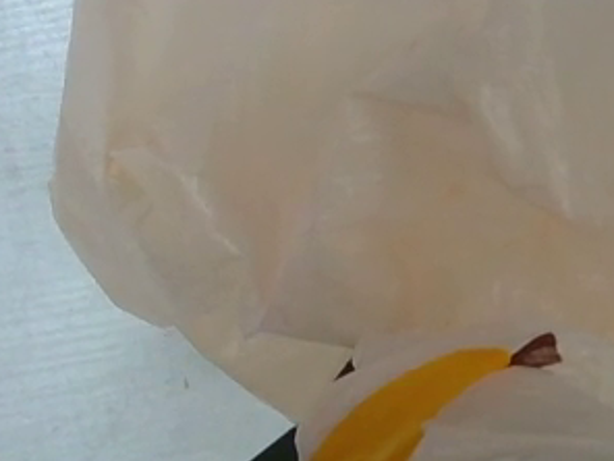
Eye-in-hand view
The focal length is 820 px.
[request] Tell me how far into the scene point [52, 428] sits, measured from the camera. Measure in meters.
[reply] 0.277 m from the camera.
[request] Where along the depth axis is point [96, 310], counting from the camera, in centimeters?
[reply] It's 26.9 cm away.
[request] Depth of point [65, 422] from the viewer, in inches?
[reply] I'd say 10.9 in.
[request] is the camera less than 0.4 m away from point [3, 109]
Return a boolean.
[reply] true
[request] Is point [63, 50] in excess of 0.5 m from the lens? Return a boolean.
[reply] false
